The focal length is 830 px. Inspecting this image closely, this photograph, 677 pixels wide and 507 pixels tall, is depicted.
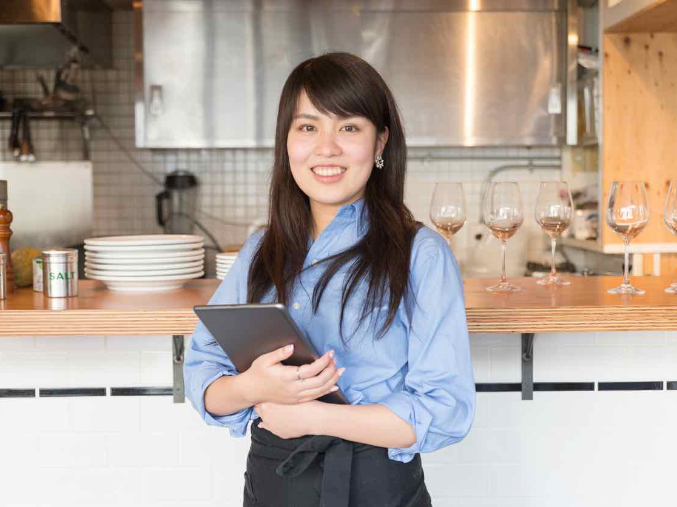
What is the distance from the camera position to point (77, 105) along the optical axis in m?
4.09

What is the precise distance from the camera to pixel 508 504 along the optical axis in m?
1.93

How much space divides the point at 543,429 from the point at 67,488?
1105 mm

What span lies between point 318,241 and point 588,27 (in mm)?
2773

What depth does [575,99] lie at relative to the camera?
376cm

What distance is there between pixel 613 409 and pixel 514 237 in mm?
2233

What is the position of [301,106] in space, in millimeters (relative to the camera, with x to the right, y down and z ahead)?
(-57, -224, 1258)

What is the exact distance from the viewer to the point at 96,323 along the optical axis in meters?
1.56

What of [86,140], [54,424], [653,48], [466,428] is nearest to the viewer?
[466,428]

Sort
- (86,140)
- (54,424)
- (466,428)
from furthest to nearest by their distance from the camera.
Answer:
(86,140) > (54,424) > (466,428)

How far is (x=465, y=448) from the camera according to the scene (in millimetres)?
1916

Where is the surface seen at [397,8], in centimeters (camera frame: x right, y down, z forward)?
(27, -110, 372)

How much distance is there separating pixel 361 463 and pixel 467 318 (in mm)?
420

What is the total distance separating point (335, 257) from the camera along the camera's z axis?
1.27 m

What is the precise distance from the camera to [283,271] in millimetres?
1296

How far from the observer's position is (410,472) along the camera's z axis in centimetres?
129

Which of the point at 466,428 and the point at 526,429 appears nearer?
the point at 466,428

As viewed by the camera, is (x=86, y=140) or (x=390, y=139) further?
(x=86, y=140)

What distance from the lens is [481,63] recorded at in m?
3.75

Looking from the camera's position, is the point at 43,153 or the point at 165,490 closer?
the point at 165,490

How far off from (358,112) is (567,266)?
2933mm

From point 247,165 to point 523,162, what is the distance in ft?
4.61

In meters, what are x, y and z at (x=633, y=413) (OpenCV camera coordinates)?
(0.68, 0.37, 1.92)
